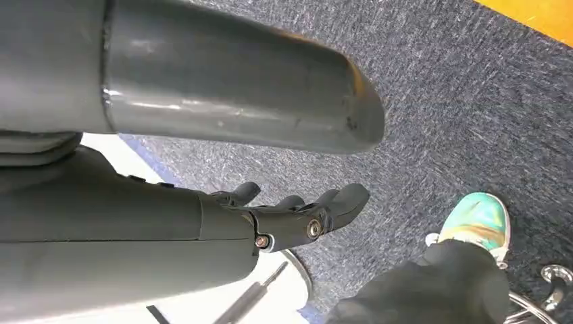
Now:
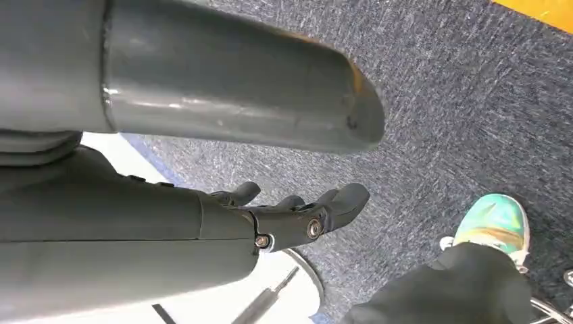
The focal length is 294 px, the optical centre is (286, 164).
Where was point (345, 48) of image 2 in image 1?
[338, 45]
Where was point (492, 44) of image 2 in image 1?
[481, 47]
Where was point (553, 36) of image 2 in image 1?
[538, 41]
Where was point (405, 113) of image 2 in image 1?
[395, 111]
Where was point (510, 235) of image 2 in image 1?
[492, 232]
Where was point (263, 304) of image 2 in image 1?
[253, 297]
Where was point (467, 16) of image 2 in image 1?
[457, 18]
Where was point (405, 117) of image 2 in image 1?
[395, 116]
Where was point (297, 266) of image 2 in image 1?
[286, 261]
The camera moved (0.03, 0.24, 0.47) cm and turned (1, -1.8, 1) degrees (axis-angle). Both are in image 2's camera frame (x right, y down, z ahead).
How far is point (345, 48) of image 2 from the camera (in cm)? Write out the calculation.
Same point in image 1: (338, 45)
Lens distortion: small
With the camera's turn undone = (338, 45) rotated by (-1, 1.8, -1) degrees = (345, 49)
Parallax in y = 49 − 48 = 1 px, too small to triangulate
Depth by eye ≈ 64.8 cm
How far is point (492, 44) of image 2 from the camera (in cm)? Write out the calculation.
Same point in image 1: (481, 47)
Lens distortion: small
With the camera's turn undone = (481, 47) rotated by (-1, 1.8, -1) degrees = (491, 47)
Parallax in y = 47 − 44 = 3 px, too small to triangulate
Depth by eye ≈ 49.0 cm
